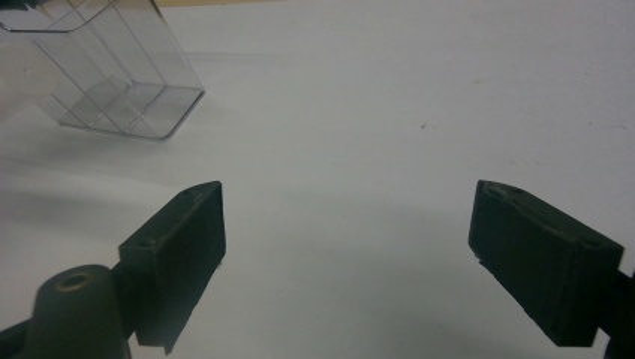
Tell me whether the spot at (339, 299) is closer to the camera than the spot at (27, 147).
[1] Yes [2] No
[1] Yes
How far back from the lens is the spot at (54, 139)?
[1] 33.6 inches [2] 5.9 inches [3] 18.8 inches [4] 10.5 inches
[4] 10.5 inches
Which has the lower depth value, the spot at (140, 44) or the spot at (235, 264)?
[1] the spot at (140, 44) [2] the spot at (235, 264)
[2] the spot at (235, 264)
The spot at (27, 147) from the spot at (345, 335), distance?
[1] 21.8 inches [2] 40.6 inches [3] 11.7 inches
[3] 11.7 inches
